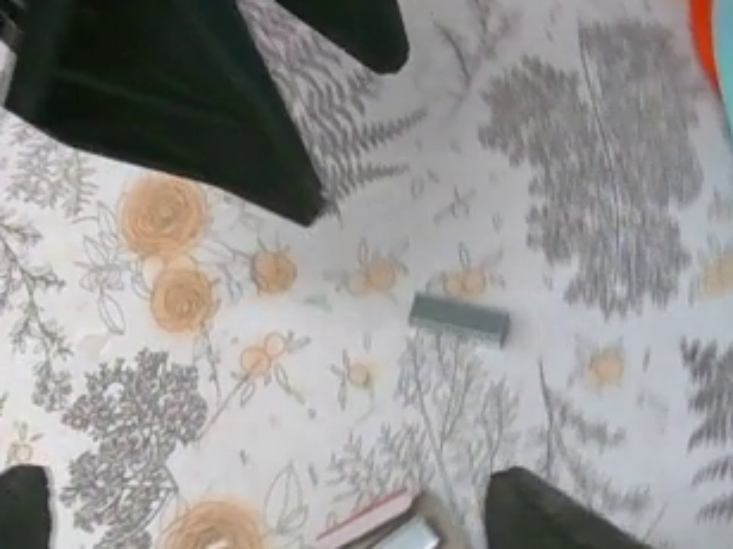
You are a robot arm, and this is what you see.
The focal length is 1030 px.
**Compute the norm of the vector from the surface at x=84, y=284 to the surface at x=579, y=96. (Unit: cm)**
approx 22.0 cm

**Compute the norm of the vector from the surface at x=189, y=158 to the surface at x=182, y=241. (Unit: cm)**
approx 17.1 cm

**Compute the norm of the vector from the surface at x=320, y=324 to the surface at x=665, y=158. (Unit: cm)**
approx 15.1 cm

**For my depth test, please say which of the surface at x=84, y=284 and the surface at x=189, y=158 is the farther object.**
The surface at x=84, y=284 is the more distant one.

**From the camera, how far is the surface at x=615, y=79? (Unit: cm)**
Its depth is about 44.1 cm.

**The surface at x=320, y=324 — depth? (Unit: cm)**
It's roughly 41.2 cm from the lens.

